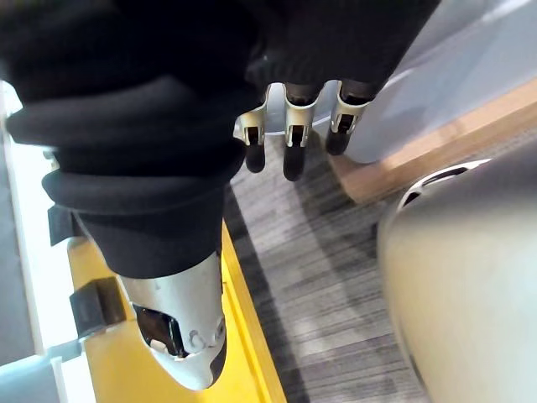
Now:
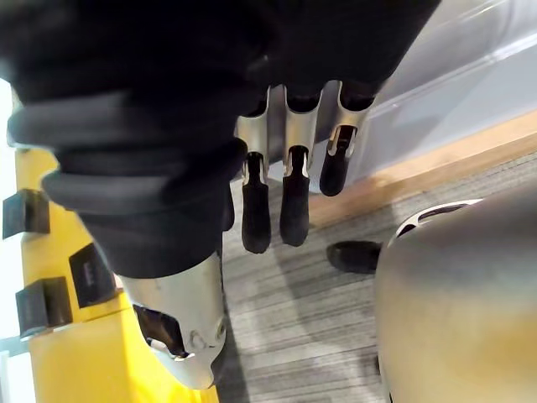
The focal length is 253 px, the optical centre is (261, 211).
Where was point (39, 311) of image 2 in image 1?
[94, 311]
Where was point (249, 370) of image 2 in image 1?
[302, 357]
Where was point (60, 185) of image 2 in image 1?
on the gripper
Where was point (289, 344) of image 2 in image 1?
[341, 328]
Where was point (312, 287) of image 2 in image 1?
[360, 268]
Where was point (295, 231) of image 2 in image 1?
moved
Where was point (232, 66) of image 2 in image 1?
on the gripper
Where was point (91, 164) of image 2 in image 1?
on the gripper
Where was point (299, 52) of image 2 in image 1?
on the gripper
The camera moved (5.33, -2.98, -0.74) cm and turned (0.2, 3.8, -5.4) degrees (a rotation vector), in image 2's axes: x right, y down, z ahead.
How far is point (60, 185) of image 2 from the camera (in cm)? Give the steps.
In image 1: it moves with the camera, so can't triangulate
Estimated depth: about 5.0 cm
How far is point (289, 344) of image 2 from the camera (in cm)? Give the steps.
In image 1: (341, 328)
Lens distortion: small
Corrected for the turn = (341, 328) rotated by (-0.2, -3.8, 5.4) degrees = (312, 333)
Parallax in x = 312 - 289 = 23 px
Pixels from centre = 312 - 261 = 51 px
Depth = (focal length * move right - pixels from centre * move ahead) / parallax = (253 * 5.33 - 51 * (-0.74)) / 23 = (1348.49 - (-37.74)) / 23 = 1386.23 / 23 = 60.3 cm
